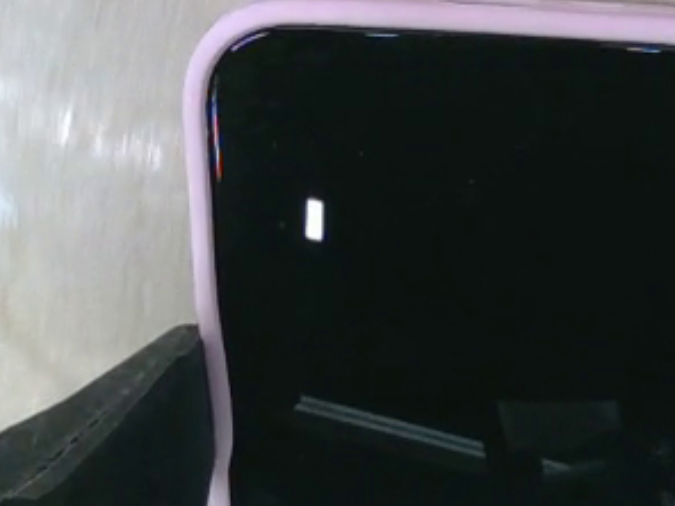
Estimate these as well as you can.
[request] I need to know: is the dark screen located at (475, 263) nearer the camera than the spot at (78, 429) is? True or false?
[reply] False
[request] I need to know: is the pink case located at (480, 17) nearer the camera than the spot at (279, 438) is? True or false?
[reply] True
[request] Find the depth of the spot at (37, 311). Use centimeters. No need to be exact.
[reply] About 17cm
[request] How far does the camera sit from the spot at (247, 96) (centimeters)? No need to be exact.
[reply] About 13cm
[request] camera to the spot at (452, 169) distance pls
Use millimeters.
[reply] About 131mm
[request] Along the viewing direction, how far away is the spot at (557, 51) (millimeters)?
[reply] About 122mm
